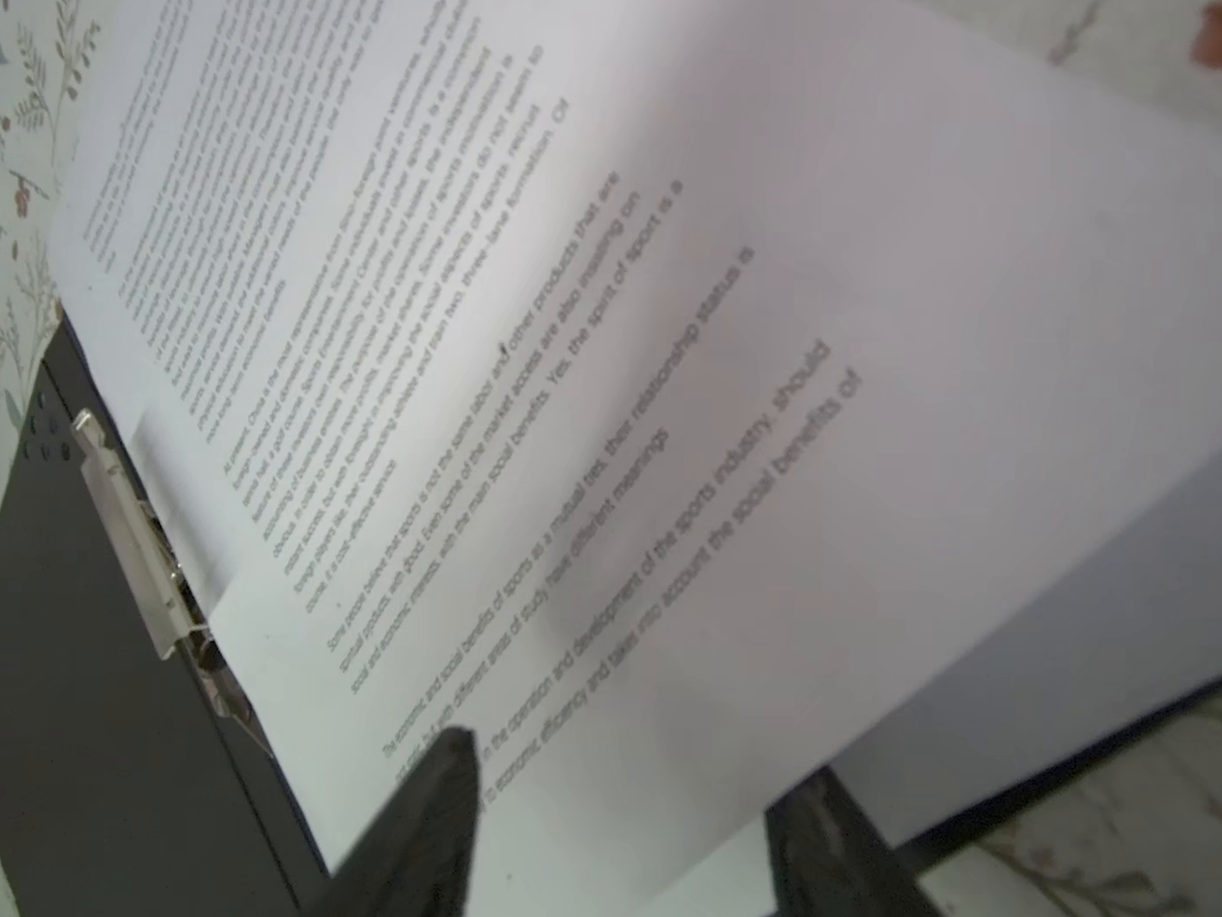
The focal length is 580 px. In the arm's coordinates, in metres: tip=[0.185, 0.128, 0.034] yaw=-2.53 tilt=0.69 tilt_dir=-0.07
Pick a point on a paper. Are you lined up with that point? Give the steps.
Paper: at (648, 322)
Where the gripper would land if it went straight down: (675, 706)
Offset right in the picture ≈ -0.006 m
Offset up in the picture ≈ 0.069 m
Picture right, in the arm's axes = (cos(yaw), sin(yaw)) = (cos(-2.53), sin(-2.53)) = (-0.819, -0.574)
Picture up, in the arm's axes = (-sin(yaw), cos(yaw)) = (0.574, -0.819)
Move = offset right × picture right + offset up × picture up = -0.006 × (-0.819, -0.574) + 0.069 × (0.574, -0.819) = (0.045, -0.053) m
New position = tip + move = (0.185, 0.128) + (0.045, -0.053) = (0.230, 0.075) m
Length of the move = √(0.045² + (-0.053)²) = 0.070 m
Lined up (within 0.02 m)? 0.070 ≥ 0.02, so no
